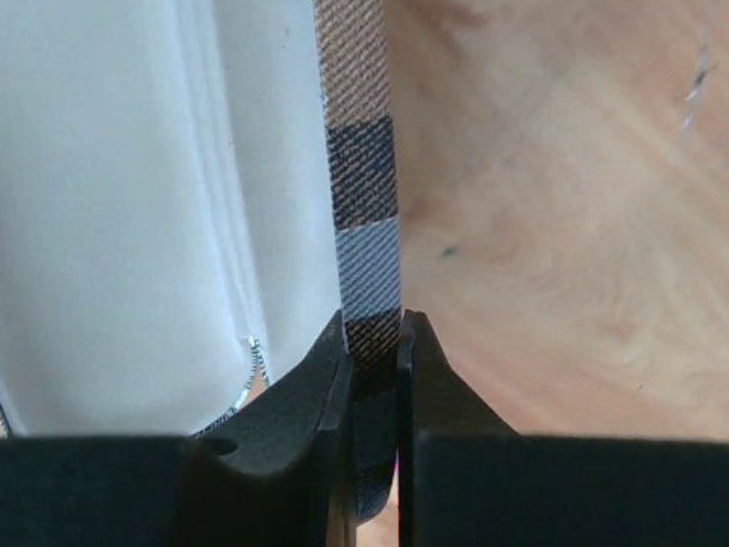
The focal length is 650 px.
How far does the spot at pixel (225, 237) lie from the point of view of this shot in cm? Digits only.
Answer:
18.0
Estimate depth: the spot at pixel (617, 396). Answer in cm. Digits only.
Answer:
21.2
Tell me the distance between the camera and the spot at pixel (520, 25). Answer in cm. Digits only.
Answer:
16.0
What distance is the spot at pixel (429, 332) from the camera at in cm? Digits only.
Answer:
12.6
